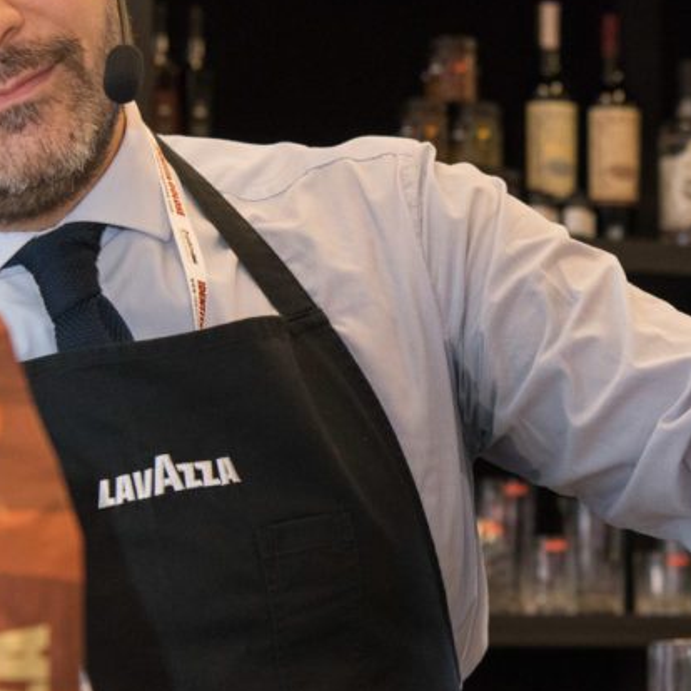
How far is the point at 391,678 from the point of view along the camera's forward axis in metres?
1.54

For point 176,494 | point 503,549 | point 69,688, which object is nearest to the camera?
point 69,688

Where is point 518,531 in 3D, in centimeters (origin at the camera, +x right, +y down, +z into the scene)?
(23, 25, 315)

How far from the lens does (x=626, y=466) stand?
164 cm

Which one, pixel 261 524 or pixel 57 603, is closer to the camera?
pixel 57 603

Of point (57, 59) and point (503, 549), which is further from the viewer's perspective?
point (503, 549)

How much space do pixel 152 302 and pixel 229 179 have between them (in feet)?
0.53

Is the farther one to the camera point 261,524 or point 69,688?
point 261,524

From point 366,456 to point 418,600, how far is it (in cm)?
10

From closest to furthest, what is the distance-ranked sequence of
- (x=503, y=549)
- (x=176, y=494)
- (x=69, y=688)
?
(x=69, y=688)
(x=176, y=494)
(x=503, y=549)

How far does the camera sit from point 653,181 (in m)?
3.32

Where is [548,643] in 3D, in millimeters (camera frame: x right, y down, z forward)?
(256, 376, 2970)

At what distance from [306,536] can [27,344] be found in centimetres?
26

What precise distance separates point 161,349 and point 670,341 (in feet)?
1.15

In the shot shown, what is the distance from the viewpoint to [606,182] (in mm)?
3202

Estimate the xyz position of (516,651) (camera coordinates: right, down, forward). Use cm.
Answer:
(24, 43, 334)

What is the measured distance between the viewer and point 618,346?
162 cm

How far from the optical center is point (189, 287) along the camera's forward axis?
5.43 ft

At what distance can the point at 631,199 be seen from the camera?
3.21 m

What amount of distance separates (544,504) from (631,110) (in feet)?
1.90

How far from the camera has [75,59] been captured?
159 cm

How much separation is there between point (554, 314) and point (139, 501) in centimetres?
36

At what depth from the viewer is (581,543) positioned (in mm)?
3184
